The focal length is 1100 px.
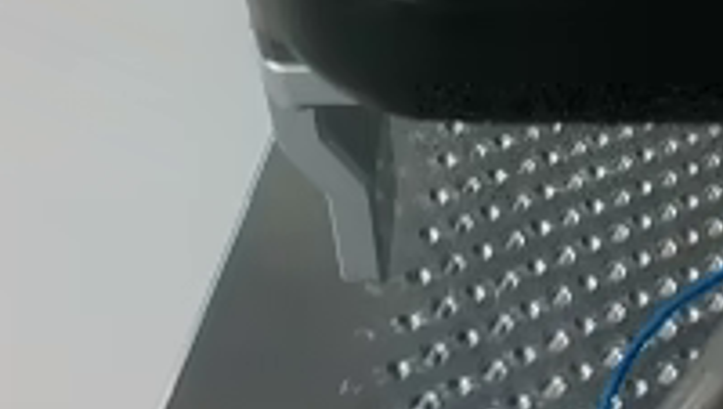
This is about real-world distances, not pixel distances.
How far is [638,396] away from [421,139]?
0.129 m

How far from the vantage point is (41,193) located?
38.0 cm

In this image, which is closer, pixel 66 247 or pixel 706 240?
pixel 66 247

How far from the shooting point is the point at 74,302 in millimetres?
349

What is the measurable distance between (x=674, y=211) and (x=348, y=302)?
0.479 feet

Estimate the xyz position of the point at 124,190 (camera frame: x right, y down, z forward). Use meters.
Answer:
(-0.080, -0.005, 0.390)

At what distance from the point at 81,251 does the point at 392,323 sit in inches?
3.99

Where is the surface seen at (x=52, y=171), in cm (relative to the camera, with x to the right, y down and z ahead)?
(-10.3, -1.1, 38.9)

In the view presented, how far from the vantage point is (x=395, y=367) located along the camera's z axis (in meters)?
0.350

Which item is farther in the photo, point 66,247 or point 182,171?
point 182,171

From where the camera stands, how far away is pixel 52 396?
1.065 ft

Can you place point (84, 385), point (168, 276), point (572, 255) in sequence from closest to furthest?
point (84, 385) < point (168, 276) < point (572, 255)

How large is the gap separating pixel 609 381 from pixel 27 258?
0.188m

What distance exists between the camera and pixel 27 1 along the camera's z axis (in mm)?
457

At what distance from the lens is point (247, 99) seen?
0.440 meters

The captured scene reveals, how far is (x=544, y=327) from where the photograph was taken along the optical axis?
37.1cm

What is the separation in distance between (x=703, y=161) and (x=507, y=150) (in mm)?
89

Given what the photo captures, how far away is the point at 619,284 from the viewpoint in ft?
1.287

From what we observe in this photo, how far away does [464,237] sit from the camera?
0.392 metres

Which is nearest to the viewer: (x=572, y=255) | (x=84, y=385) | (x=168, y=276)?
(x=84, y=385)

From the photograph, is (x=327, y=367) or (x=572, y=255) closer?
(x=327, y=367)

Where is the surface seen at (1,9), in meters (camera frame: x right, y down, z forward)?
(-0.139, -0.076, 0.451)

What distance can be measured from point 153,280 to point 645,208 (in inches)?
7.41
